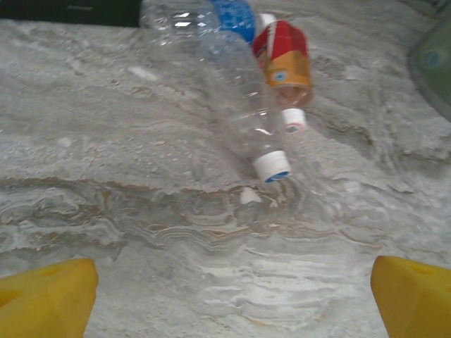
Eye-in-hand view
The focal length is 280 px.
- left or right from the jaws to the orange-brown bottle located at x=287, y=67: right
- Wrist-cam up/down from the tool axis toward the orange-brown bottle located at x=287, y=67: up
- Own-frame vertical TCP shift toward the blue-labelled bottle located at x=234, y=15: up
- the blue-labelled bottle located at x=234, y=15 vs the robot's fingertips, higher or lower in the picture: higher
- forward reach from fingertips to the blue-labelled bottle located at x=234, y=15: 11 inches
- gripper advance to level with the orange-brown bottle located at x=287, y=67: 10 inches
